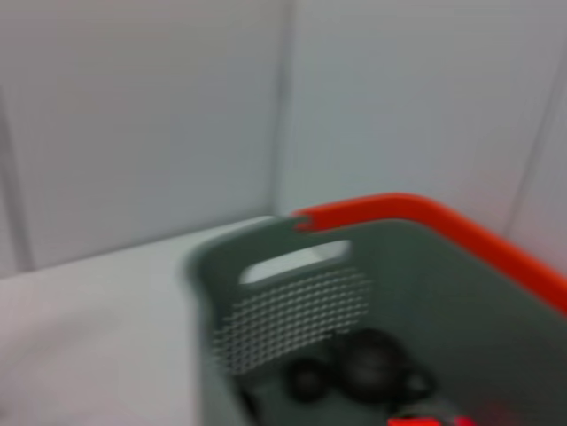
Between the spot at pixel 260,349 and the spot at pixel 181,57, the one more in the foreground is the spot at pixel 260,349.
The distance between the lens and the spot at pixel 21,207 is 67.4 centimetres.
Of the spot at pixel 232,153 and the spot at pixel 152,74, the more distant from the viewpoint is the spot at pixel 232,153.
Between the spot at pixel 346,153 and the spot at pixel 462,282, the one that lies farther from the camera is the spot at pixel 346,153.
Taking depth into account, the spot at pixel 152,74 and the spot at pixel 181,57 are 4.1 centimetres apart.
